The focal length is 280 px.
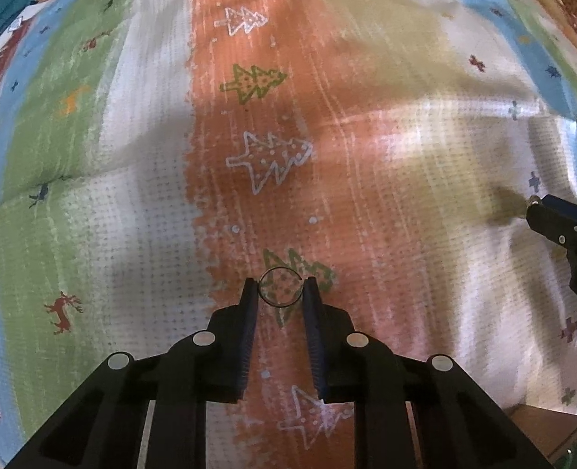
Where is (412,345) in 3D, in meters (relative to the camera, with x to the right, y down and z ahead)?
(0.065, 0.059, 0.130)

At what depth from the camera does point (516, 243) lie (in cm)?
14.0

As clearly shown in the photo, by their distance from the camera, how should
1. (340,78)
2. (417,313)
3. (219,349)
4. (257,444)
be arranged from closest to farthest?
(219,349), (257,444), (417,313), (340,78)

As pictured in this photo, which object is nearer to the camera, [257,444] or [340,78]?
[257,444]

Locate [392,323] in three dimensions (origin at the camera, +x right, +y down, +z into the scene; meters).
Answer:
(0.053, 0.046, 0.132)

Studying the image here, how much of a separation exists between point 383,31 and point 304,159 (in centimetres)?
14.1

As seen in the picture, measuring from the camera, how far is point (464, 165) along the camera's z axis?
0.15 meters

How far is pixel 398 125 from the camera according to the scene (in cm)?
14.5

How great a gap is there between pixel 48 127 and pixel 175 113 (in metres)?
0.12

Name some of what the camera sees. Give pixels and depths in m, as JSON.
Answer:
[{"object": "bedspread", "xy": [138, 146], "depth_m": 0.143}]

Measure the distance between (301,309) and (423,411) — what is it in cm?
8.2

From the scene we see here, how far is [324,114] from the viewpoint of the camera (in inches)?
5.77

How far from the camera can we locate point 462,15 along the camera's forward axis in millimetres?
182

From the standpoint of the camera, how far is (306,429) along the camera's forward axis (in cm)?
11.6

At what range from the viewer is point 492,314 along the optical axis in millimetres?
132

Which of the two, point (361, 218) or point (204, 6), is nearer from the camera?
point (361, 218)

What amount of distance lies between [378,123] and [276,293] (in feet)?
0.35

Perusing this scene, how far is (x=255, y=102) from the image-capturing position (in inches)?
6.12
